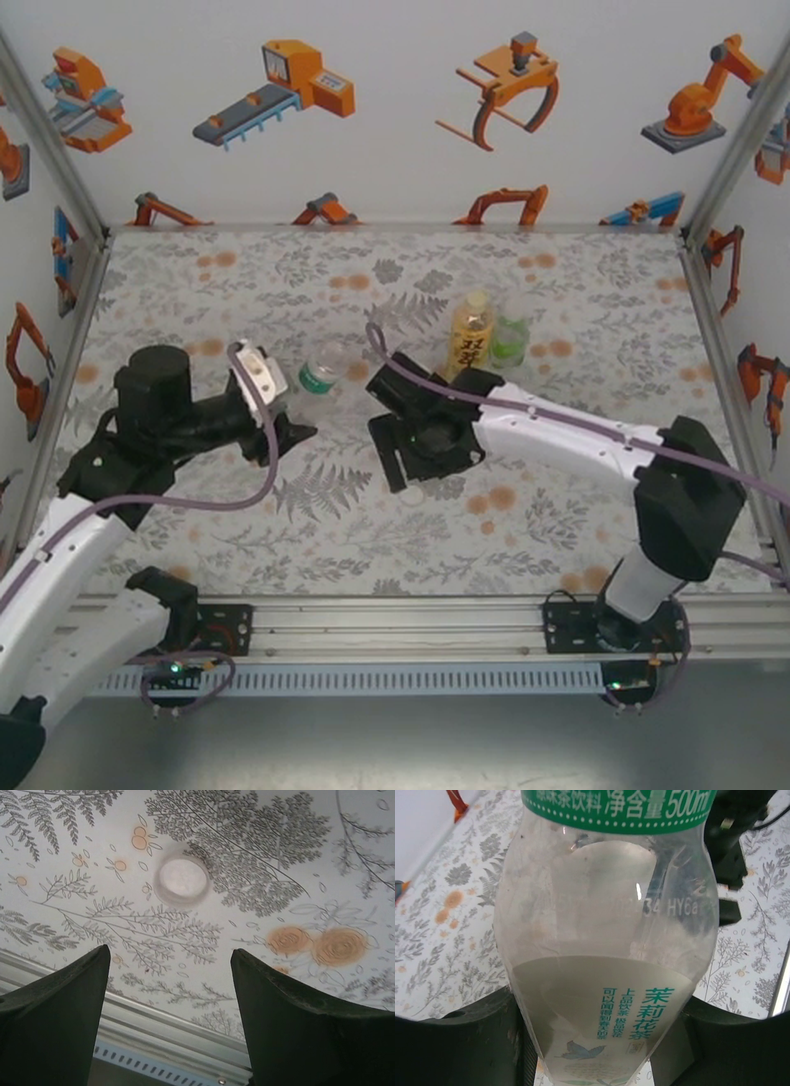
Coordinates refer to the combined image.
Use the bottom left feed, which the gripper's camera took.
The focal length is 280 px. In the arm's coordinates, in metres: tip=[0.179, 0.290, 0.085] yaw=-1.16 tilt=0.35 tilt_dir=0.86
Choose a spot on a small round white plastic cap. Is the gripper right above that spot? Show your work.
Small round white plastic cap: pixel (182, 878)
Where the gripper would land: (186, 891)
Gap right in the picture ≈ -0.004 m
Gap up in the picture ≈ 0.011 m
Picture right, in the arm's axes = (cos(yaw), sin(yaw)) = (cos(-1.16), sin(-1.16)) = (0.399, -0.917)
Picture up, in the arm's axes = (-sin(yaw), cos(yaw)) = (0.917, 0.399)
Move = gap right * picture right + gap up * picture up = -0.004 * (0.399, -0.917) + 0.011 * (0.917, 0.399) = (0.008, 0.008) m
Target = tip + move = (0.179, 0.290) + (0.008, 0.008) = (0.187, 0.298) m
Length of the move = sqrt(0.008^2 + 0.008^2) = 0.011 m
Lined up (within 0.02 m)? 0.011 < 0.02, so yes
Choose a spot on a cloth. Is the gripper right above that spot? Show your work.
Cloth: pixel (32, 841)
Where the gripper would land: (186, 891)
Gap right in the picture ≈ -0.120 m
Gap up in the picture ≈ 0.034 m
Picture right, in the arm's axes = (cos(yaw), sin(yaw)) = (cos(-1.16), sin(-1.16)) = (0.399, -0.917)
Picture up, in the arm's axes = (-sin(yaw), cos(yaw)) = (0.917, 0.399)
Move = gap right * picture right + gap up * picture up = -0.120 * (0.399, -0.917) + 0.034 * (0.917, 0.399) = (-0.017, 0.124) m
Target = tip + move = (0.179, 0.290) + (-0.017, 0.124) = (0.162, 0.414) m
Length of the move = sqrt((-0.017)^2 + 0.124^2) = 0.125 m
Lined up (within 0.02 m)? 0.125 >= 0.02, so no
